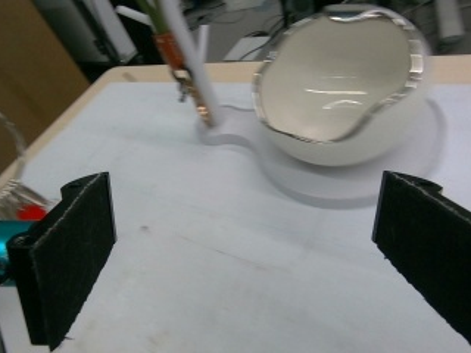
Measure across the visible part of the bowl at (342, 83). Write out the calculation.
True size ≈ 13.0 cm
Edge pixels: (253, 81), (427, 89)
Size in pixels = √((427 - 253)² + (89 - 81)²) = 174 px
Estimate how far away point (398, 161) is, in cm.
26.4
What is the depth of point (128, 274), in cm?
30.5
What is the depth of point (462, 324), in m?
0.068
